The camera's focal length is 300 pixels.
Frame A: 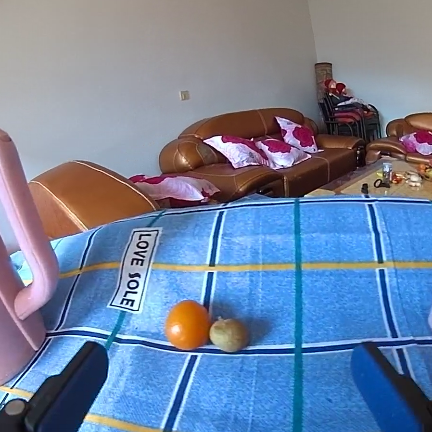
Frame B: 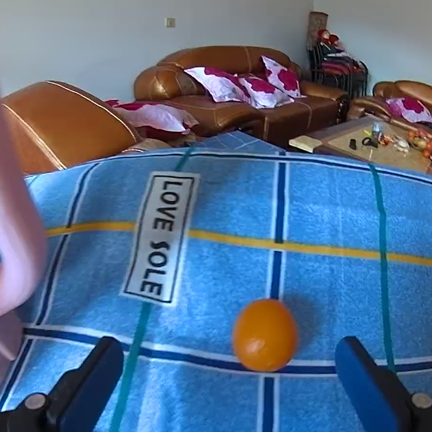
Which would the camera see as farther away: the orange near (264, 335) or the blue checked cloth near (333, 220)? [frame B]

The blue checked cloth

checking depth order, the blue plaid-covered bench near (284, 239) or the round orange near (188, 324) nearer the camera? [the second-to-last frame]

The round orange

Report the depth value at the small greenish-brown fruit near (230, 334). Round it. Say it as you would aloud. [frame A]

Eight inches

